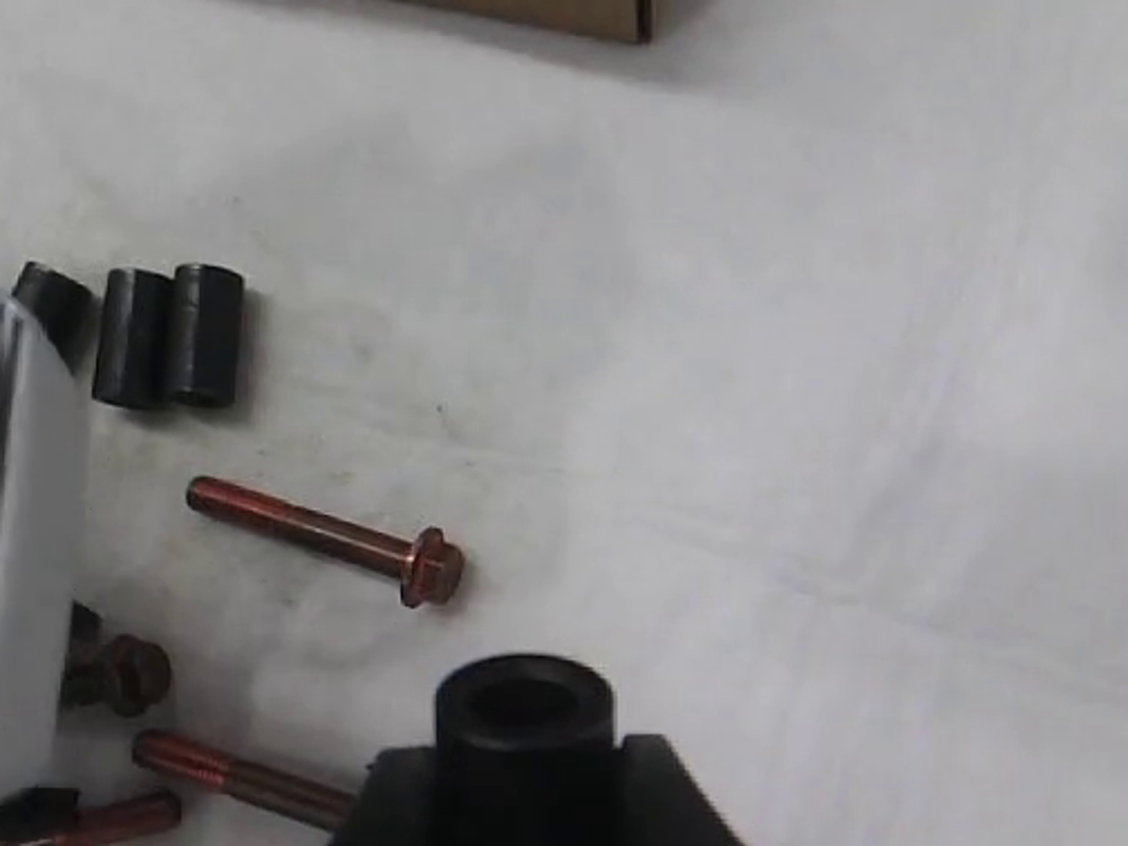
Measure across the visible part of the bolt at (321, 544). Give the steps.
Physical span ≈ 6.6 cm
Edges: (216, 520), (461, 576)
Span in the image = √((461 − 216)² + (576 − 520)²) = 251 px
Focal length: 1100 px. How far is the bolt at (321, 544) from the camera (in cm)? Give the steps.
Depth = focal length × physical span / span in the image = 1100 × 6.6 / 251 = 28.9 cm
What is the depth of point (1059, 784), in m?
0.250
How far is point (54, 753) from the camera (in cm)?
29.2
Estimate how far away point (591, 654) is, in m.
0.271
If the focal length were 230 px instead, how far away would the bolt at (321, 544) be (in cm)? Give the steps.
Depth = focal length × physical span / span in the image = 230 × 6.6 / 251 = 6.0 cm
